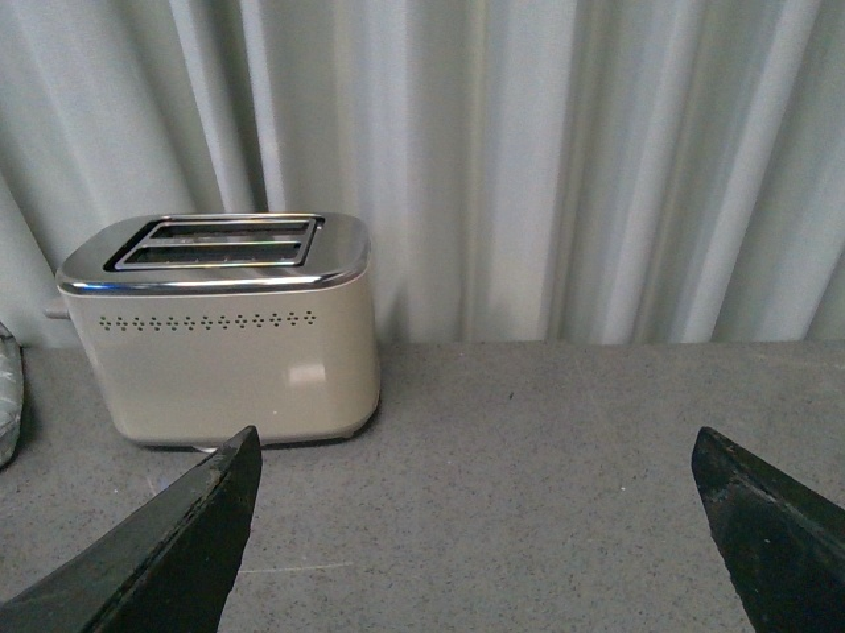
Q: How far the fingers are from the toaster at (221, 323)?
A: The toaster at (221, 323) is located 35.3 cm from the end effector's fingertips.
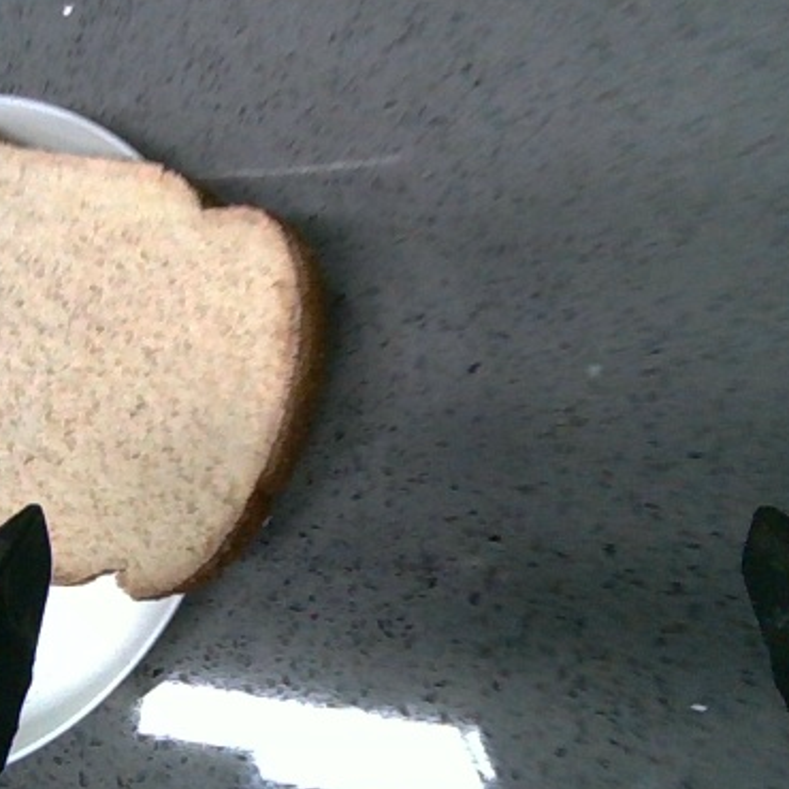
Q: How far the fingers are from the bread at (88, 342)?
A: The bread at (88, 342) is located 12.5 cm from the end effector's fingertips.
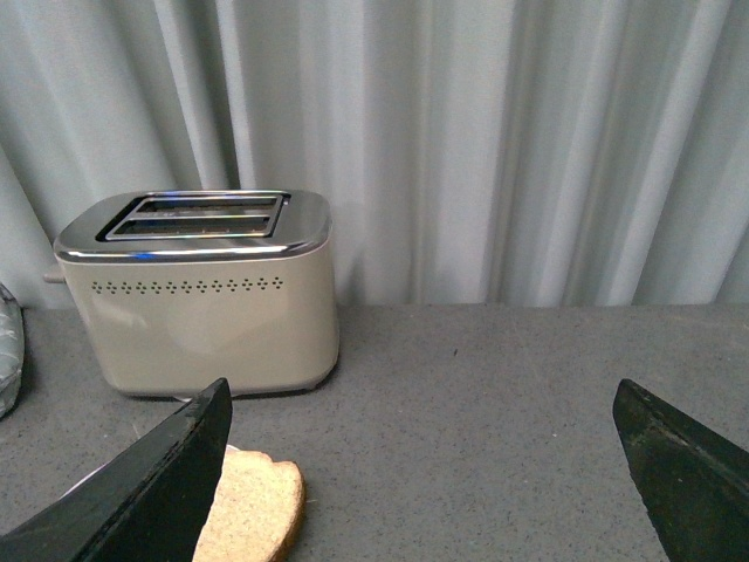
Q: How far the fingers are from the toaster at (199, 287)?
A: The toaster at (199, 287) is located 35.6 cm from the end effector's fingertips.
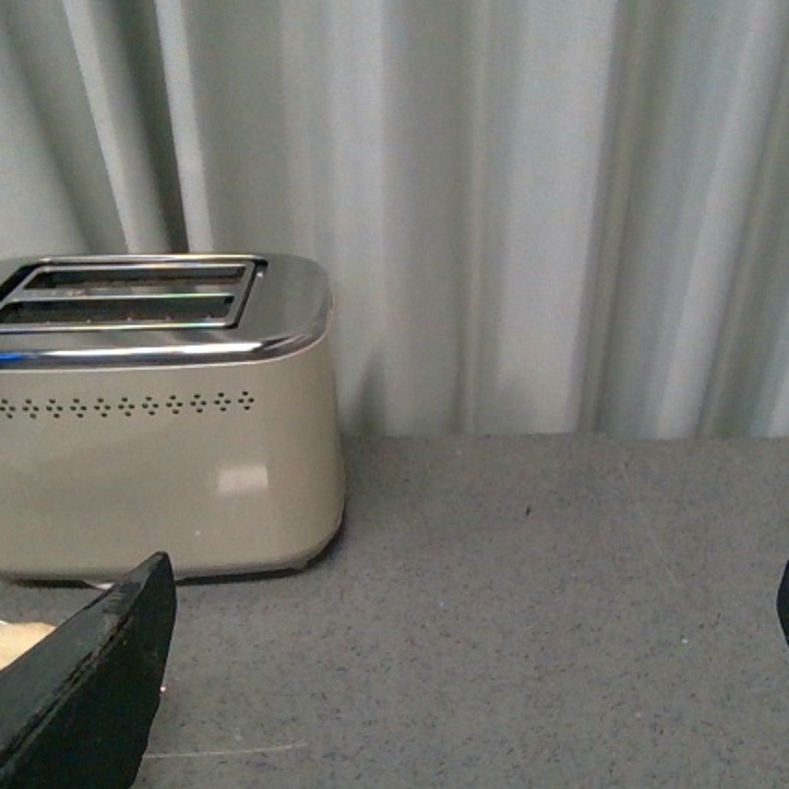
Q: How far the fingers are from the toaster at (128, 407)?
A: The toaster at (128, 407) is located 35.1 cm from the end effector's fingertips.
